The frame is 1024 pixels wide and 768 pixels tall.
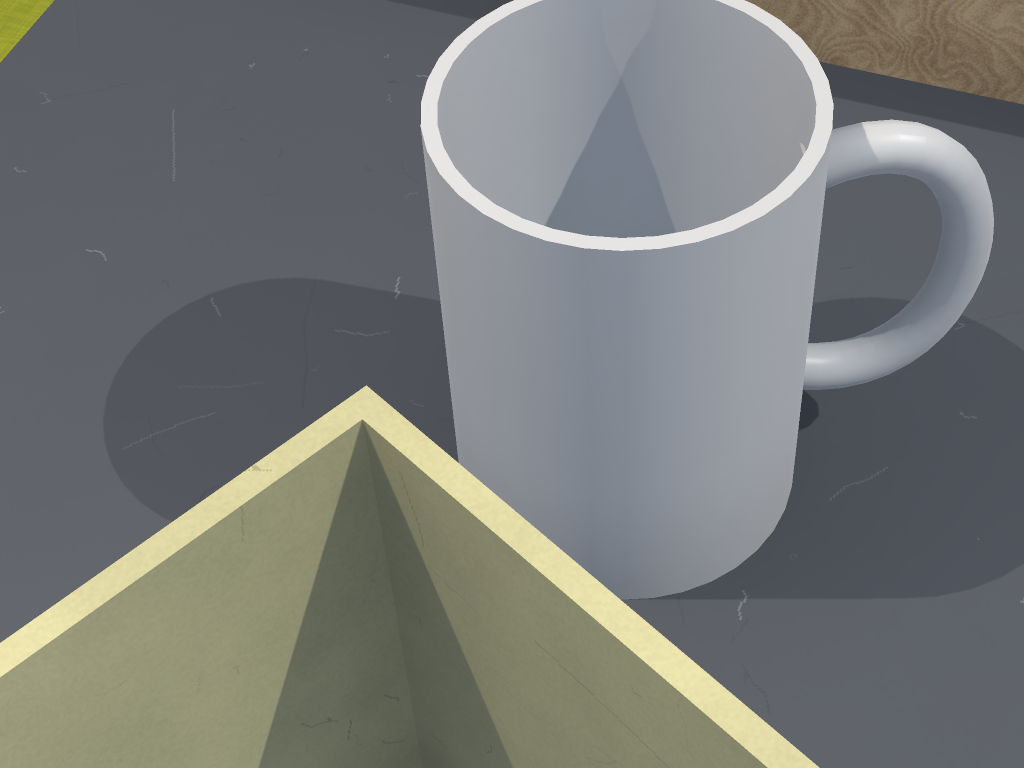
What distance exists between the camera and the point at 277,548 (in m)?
0.263

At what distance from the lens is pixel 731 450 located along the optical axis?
35.2 centimetres

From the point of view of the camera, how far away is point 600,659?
9.56 inches

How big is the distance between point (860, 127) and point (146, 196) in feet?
0.668

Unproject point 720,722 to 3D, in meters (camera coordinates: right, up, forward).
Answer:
(0.026, -0.042, 0.226)

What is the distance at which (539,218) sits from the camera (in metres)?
0.389

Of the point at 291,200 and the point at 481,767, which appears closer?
the point at 481,767

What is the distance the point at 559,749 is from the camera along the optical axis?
0.901 feet

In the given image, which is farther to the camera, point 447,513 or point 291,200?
point 291,200

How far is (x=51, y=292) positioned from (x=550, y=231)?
184 millimetres

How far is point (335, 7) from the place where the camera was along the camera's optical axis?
0.514 metres

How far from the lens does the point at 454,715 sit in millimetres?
305

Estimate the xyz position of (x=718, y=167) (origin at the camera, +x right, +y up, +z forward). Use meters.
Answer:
(0.042, 0.044, 0.375)

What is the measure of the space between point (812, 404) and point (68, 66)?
0.229 m

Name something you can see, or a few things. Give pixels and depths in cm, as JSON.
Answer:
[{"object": "mug", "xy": [667, 333], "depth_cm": 31.9}]

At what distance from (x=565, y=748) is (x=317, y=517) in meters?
0.051

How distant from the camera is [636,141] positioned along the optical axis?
14.88 inches
